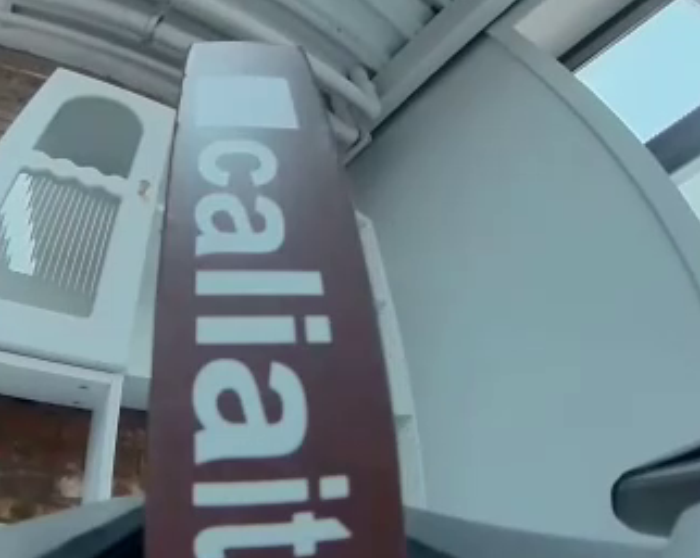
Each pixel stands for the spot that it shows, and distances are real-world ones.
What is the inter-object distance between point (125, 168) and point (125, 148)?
0.060m

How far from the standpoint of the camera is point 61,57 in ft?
2.812

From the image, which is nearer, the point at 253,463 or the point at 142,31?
the point at 253,463

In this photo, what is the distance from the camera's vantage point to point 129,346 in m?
0.350

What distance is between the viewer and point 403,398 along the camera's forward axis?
829mm

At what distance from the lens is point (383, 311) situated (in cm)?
95.3

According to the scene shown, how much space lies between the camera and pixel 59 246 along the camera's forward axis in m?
0.343

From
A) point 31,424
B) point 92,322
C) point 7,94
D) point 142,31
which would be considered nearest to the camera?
point 92,322

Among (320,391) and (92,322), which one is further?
(92,322)

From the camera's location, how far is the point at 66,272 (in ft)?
1.092

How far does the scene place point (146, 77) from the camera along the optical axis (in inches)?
42.42

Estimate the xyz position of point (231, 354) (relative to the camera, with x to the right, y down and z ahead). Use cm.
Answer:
(-2.4, 1.6, 6.4)

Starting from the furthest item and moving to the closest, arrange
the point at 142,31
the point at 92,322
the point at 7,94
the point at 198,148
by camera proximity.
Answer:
the point at 142,31 > the point at 7,94 > the point at 92,322 > the point at 198,148

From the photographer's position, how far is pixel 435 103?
150.4 centimetres

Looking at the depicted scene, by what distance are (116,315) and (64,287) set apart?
0.274ft

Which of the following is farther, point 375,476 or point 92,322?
point 92,322

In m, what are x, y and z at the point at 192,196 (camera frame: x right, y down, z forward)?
(-0.040, -0.023, 0.079)

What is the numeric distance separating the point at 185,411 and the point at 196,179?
0.061 m

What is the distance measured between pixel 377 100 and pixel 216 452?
1.662 metres

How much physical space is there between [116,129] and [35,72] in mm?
841

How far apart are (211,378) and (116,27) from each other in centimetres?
146.9

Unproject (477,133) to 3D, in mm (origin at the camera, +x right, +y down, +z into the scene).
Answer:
(518, -567, 1315)

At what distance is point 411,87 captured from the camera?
61.58 inches
